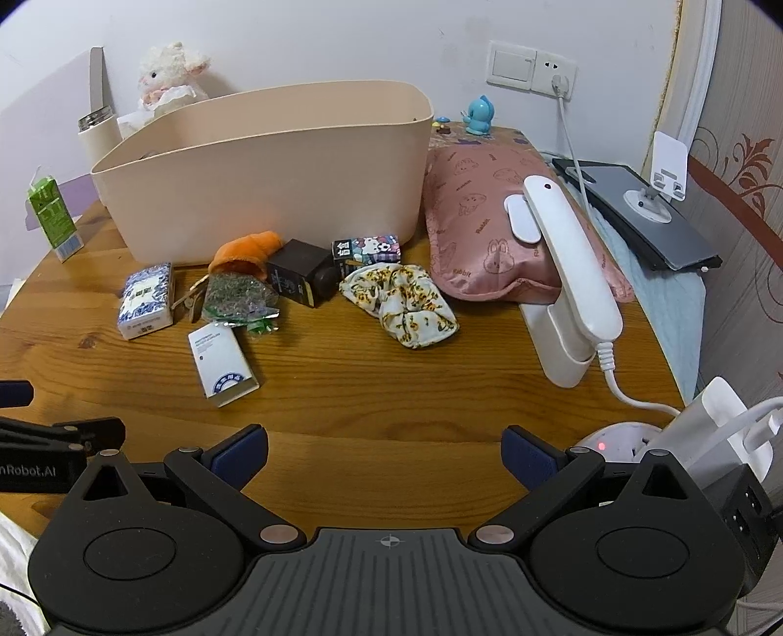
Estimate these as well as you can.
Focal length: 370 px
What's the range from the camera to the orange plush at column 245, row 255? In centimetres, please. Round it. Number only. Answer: 24
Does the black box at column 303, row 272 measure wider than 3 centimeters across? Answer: yes
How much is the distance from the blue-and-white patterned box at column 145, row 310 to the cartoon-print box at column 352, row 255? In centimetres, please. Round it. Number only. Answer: 17
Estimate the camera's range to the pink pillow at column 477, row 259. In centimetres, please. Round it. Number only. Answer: 24
